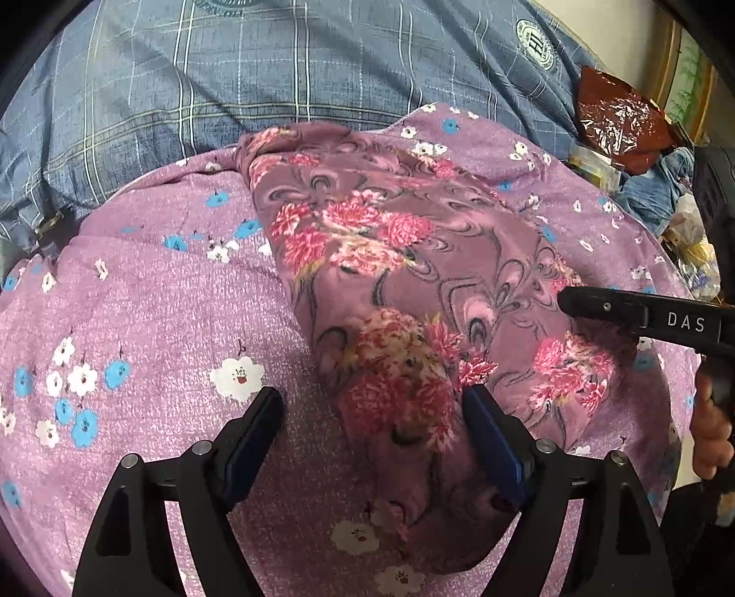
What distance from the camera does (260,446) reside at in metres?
0.078

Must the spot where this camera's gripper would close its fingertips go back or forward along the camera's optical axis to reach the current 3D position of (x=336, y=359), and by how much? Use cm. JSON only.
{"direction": "back", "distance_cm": 3.4}

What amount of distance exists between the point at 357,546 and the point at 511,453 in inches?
2.19

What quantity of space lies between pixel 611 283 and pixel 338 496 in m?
0.259

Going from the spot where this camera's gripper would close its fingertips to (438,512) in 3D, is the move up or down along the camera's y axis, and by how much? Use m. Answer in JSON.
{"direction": "down", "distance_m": 0.029}

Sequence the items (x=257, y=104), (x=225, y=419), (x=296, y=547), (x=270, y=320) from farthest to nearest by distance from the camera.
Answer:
(x=257, y=104), (x=270, y=320), (x=225, y=419), (x=296, y=547)

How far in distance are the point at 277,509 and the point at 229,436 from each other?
2.9 cm

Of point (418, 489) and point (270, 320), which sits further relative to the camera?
point (270, 320)

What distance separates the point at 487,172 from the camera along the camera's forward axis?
0.797 ft

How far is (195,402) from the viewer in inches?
3.50

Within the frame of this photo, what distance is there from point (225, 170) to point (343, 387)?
19.8 cm

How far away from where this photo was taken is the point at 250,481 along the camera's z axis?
68 millimetres

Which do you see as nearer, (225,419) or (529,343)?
(225,419)

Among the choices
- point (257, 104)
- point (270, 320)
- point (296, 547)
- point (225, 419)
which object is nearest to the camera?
point (296, 547)

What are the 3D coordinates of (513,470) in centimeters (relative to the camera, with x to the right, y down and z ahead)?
(3.8, 4.2, 6.1)

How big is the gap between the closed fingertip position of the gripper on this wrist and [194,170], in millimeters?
220

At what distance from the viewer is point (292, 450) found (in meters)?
0.086

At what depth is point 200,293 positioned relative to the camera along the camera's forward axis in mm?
116

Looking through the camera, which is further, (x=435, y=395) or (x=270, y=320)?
(x=270, y=320)

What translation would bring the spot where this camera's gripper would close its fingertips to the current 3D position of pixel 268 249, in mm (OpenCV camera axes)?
(-50, -66, 4)

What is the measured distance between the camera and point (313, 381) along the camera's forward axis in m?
0.102

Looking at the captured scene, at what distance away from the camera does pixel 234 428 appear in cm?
7.5

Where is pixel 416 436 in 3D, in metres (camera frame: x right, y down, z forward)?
(0.015, 0.039, 0.083)

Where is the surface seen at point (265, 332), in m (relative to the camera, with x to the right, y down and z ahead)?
(-0.042, 0.008, 0.110)

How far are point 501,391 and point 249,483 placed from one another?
10.0cm

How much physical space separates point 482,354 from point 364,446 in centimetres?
6.1

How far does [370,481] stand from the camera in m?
0.083
